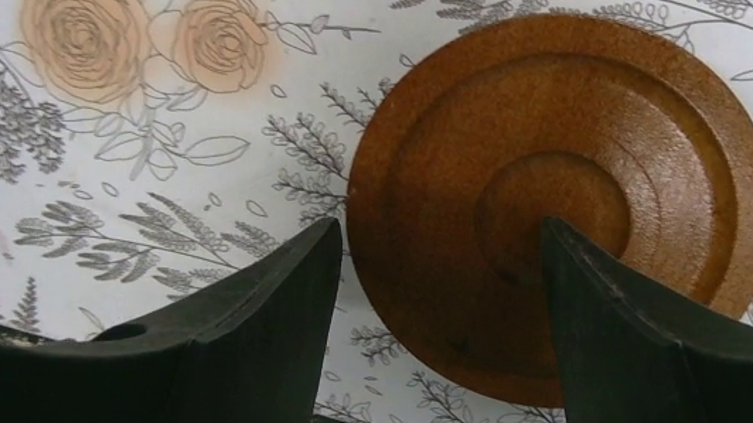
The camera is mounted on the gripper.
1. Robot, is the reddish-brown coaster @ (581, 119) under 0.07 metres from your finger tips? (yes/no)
Yes.
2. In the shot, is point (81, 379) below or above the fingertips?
Below.
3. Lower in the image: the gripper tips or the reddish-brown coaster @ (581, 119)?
The gripper tips.
